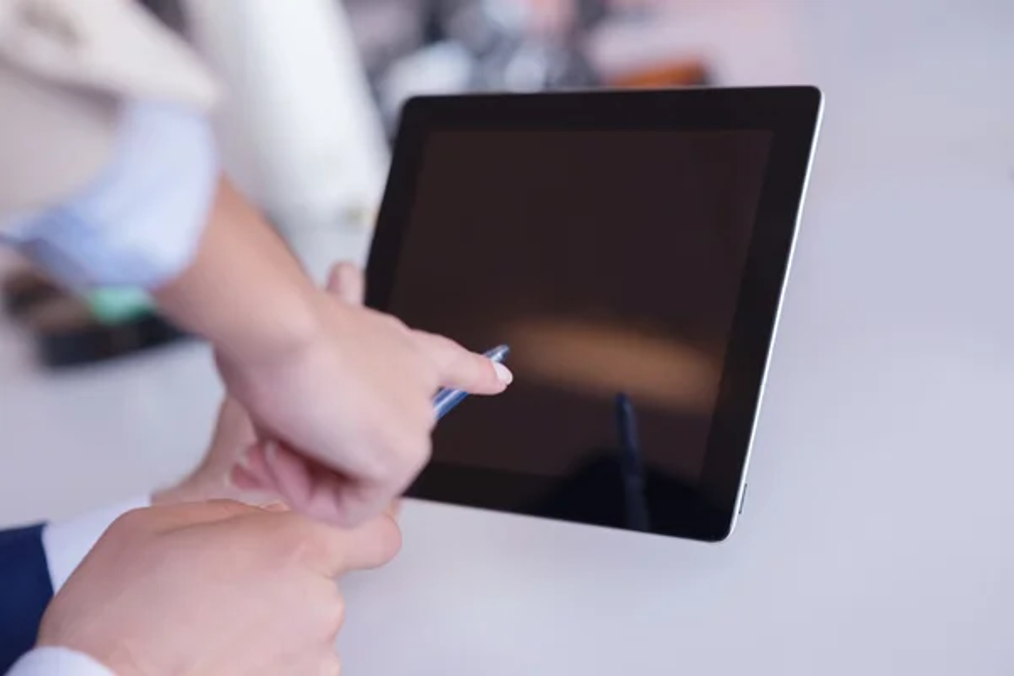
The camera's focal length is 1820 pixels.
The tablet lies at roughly 0.792 meters from the camera.
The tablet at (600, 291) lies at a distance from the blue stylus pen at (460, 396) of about 0.112 meters.
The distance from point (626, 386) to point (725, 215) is 0.084 meters.
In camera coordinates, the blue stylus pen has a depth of 0.707 meters.
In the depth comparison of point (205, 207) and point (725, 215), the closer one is point (205, 207).
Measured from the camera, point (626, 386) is 0.770 meters away.
